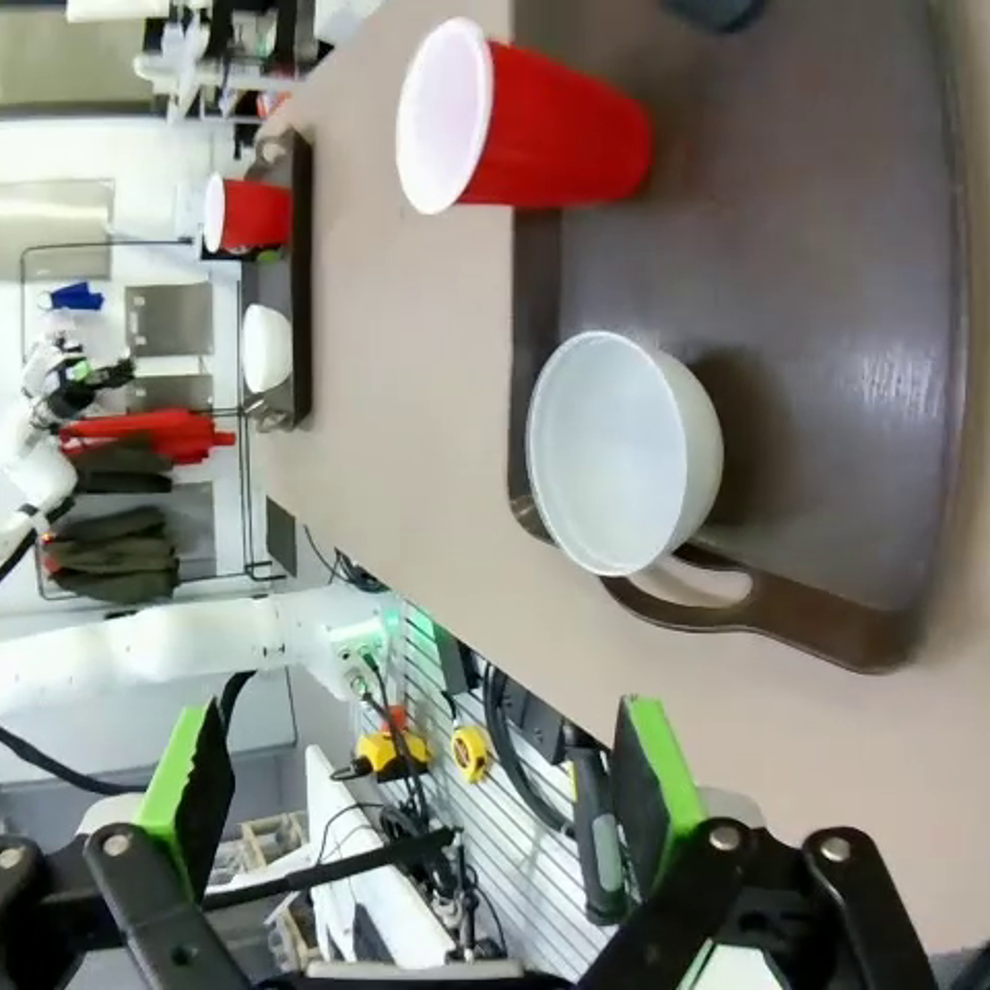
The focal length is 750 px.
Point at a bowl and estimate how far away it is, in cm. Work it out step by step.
Pixel: (628, 452)
Edge pixels: (623, 337), (623, 576)
Apparent size = 576 - 337 = 239 px
Physical size ~ 11.2 cm
Distance from the camera = focal length * physical size / apparent size = 750 * 11.2 / 239 = 35.1 cm
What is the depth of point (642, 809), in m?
0.116
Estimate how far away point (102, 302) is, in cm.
362.6
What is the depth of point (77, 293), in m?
3.565
